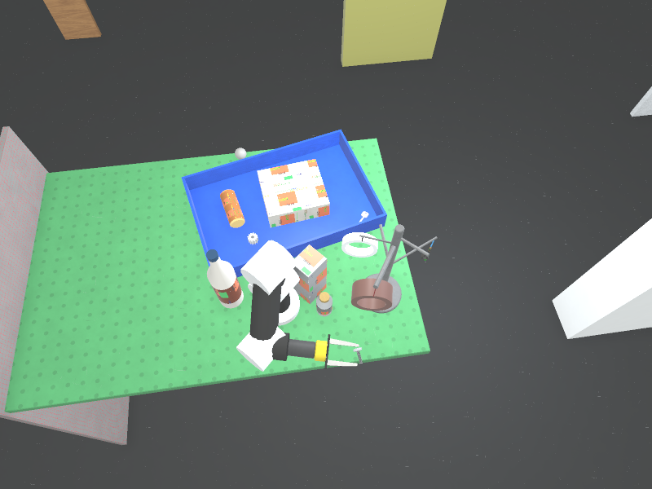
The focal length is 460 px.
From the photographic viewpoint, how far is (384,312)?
1.435 meters

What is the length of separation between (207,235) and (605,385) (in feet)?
6.672

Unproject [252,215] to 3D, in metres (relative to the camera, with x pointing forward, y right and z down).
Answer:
(1.605, -0.258, -0.101)

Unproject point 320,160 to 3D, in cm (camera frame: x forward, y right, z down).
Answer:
(172.3, -2.0, -31.7)

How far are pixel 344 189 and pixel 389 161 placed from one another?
131.4 cm

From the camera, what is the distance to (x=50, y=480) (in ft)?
6.673

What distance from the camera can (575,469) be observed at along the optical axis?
207.5 centimetres

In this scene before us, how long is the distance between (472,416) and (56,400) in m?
1.740

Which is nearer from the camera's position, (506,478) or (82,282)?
(82,282)

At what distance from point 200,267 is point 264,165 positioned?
453 millimetres

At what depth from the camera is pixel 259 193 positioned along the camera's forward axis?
64.94 inches

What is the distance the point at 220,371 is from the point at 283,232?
497 millimetres

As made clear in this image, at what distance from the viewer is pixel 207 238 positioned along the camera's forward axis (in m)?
1.561

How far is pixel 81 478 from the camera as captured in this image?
203.8cm

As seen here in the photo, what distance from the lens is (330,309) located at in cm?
140.4

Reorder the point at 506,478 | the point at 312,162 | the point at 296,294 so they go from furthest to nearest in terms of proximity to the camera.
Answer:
the point at 506,478, the point at 312,162, the point at 296,294

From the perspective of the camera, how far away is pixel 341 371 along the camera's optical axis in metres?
2.272

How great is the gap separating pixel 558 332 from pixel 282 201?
1695 millimetres

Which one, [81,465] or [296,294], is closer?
[296,294]

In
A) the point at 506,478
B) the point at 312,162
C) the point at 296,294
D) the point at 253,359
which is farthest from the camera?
the point at 506,478

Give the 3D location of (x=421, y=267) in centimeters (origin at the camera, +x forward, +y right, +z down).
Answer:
(254.4, 53.1, 12.9)

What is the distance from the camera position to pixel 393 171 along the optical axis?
9.365 ft
